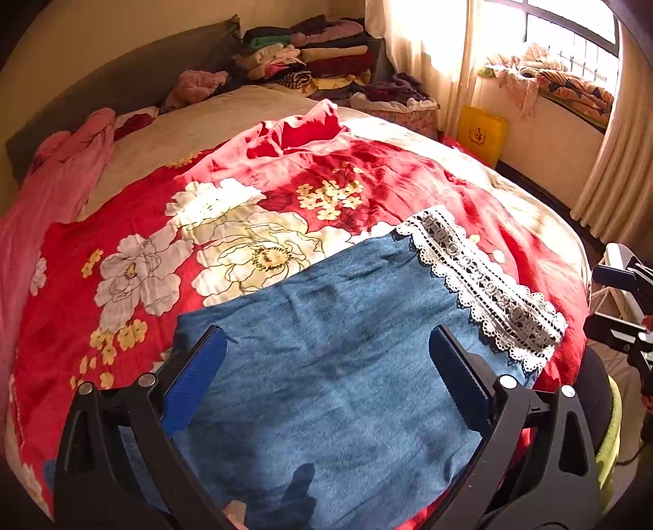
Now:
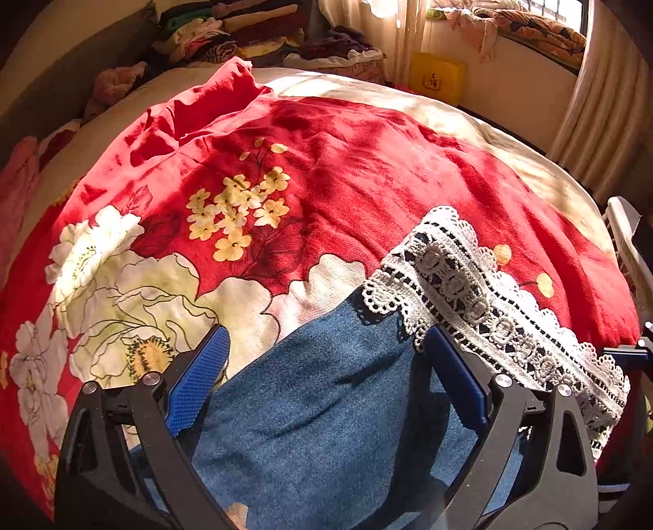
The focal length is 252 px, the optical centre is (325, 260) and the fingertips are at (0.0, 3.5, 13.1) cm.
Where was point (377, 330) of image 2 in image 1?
[400, 241]
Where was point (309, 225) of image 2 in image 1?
[373, 210]
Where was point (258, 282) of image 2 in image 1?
[344, 230]
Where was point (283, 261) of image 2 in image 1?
[358, 222]
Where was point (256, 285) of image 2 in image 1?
[343, 230]
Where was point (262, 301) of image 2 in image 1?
[346, 237]
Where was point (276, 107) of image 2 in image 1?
[355, 144]
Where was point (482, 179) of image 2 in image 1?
[472, 202]
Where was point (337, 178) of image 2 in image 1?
[390, 190]
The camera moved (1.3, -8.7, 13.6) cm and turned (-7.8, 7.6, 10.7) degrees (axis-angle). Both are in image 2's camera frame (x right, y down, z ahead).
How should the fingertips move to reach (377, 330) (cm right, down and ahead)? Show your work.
Same point in image 1: (400, 241)
Lens distortion: small
Without the rotation = (400, 241) rotated by (7.8, -7.6, -10.7) degrees = (358, 197)
Shift in y = 197 - 330 = -133 px
Pixels from centre = 197 - 260 = -63 px
Depth = (focal length × move down - pixels from centre × move ahead) / shift = (252 × (-8.7) - (-63) × 13.6) / (-133) = (-2192.4 - (-856.8)) / (-133) = -1335.6 / (-133) = 10.0 cm
Right of the camera ≈ 2.2 cm
Down from the camera ≈ 2.9 cm
Offset = (right, down, depth) - fingertips = (2.2, 2.9, 10.0) - (0.0, 3.5, 13.1) = (2.2, -0.6, -3.1) cm
Is that point where the fingertips would close? maybe
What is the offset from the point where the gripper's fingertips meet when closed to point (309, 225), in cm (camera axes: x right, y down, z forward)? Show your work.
Same point in image 1: (373, 210)
Lens distortion: small
Without the rotation = (373, 210) rotated by (7.8, -7.6, -10.7) degrees = (327, 169)
Shift in y = 169 - 225 = -56 px
Pixels from centre = 169 - 260 = -91 px
Depth = (focal length × move down - pixels from centre × move ahead) / shift = (252 × (-8.7) - (-91) × 13.6) / (-56) = (-2192.4 - (-1237.6)) / (-56) = -954.8 / (-56) = 17.1 cm
Right of the camera = (x - centre x) × depth / focal length = (309 - 325) × 17.1 / 252 = -1.1 cm
Down from the camera = (y - centre y) × depth / focal length = (225 - 260) × 17.1 / 252 = -2.4 cm
Offset = (right, down, depth) - fingertips = (-1.1, -2.4, 17.1) - (0.0, 3.5, 13.1) = (-1.1, -5.9, 4.0) cm
Is that point where the fingertips would close? no
